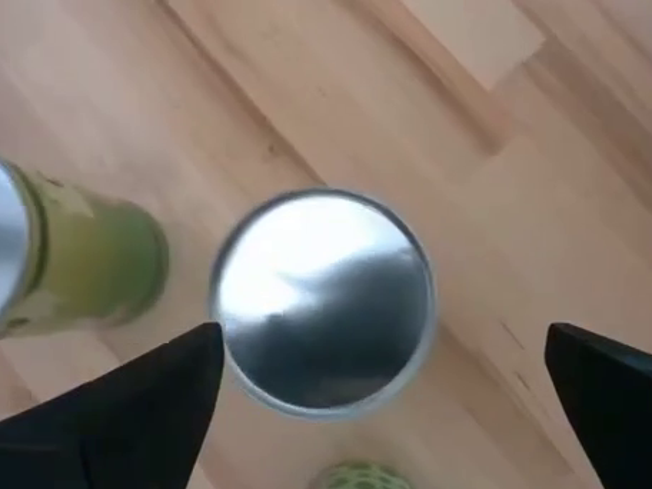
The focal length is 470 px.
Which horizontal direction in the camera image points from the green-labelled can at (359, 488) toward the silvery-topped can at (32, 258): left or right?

left

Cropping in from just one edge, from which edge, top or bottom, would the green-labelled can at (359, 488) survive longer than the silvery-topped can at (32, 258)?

top

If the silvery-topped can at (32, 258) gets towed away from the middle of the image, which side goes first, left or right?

left

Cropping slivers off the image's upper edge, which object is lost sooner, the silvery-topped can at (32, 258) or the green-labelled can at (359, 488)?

the silvery-topped can

